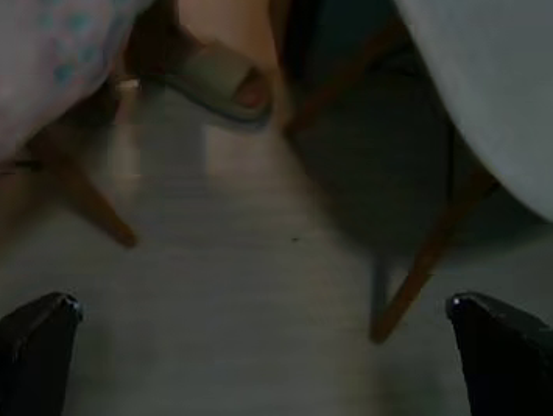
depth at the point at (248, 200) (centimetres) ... 90.9
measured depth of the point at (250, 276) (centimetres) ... 85.2
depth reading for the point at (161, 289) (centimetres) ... 82.9
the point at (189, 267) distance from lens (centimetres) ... 84.7
